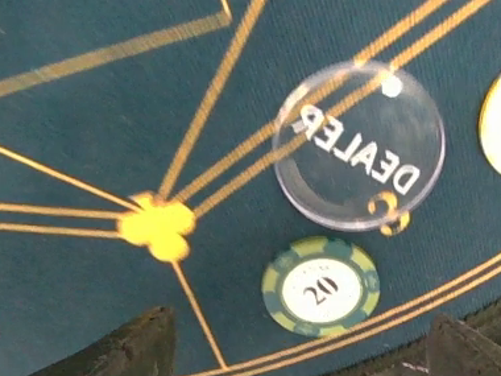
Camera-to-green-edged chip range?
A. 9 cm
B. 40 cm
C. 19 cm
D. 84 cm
C
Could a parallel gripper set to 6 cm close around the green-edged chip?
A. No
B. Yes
B
